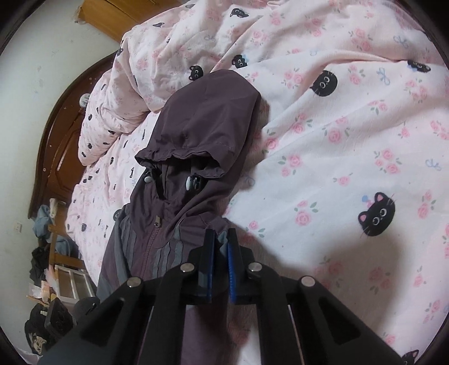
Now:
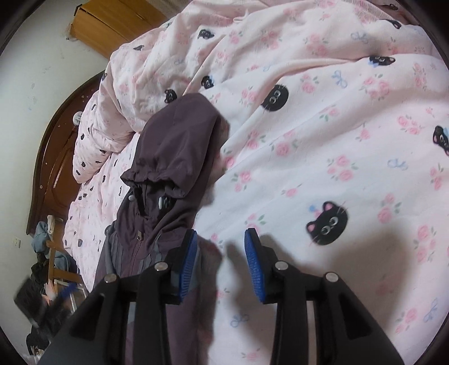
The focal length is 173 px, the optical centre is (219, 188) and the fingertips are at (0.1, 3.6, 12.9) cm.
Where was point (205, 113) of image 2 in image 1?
[246, 89]
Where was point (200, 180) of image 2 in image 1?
[239, 160]
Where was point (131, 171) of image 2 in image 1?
[149, 150]
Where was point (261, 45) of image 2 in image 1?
[304, 30]
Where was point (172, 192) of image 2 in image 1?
[203, 172]
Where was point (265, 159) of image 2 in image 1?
[317, 143]
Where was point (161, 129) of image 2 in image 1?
[190, 104]
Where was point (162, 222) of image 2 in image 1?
[187, 206]
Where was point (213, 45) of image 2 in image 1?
[249, 24]
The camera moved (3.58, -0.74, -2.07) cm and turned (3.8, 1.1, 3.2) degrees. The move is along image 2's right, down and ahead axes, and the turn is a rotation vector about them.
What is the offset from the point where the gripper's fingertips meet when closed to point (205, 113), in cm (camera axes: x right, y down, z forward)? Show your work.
In image 1: (246, 89)
Lens distortion: too large to triangulate
Depth by eye ≈ 18.7 cm
Right of the camera ≈ -1.7 cm
Down from the camera ≈ -8.7 cm
From the fingertips = (right, down, depth) − fingertips = (-1.7, -8.7, 18.7) − (0.1, 3.6, 12.9) = (-1.8, -12.3, 5.8) cm
If I closed now, would that point be between the fingertips? no
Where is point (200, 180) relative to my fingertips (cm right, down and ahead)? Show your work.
In image 1: (239, 160)
Lens distortion: small
Without the rotation = (239, 160) rotated by (-3.8, -1.1, -3.2) degrees = (234, 171)
Shift in x = 234 − 200 = 34 px
Pixels from centre = 234 − 219 = 15 px
Depth = (focal length × move right − pixels from centre × move ahead) ÷ shift = (173 × 3.58 − 15 × (-2.07)) ÷ 34 = (619.34 − (-31.05)) ÷ 34 = 650.39 ÷ 34 = 19.1 cm
Right of the camera = (x − centre x) × depth ÷ focal length = (200 − 219) × 19.1 ÷ 173 = -2.1 cm
Down from the camera = (y − centre y) × depth ÷ focal length = (180 − 188) × 19.1 ÷ 173 = -0.9 cm
From the fingertips = (right, down, depth) − fingertips = (-2.1, -0.9, 19.1) − (0.1, 3.6, 12.9) = (-2.2, -4.5, 6.2) cm
If I closed now, would that point be between the fingertips? no
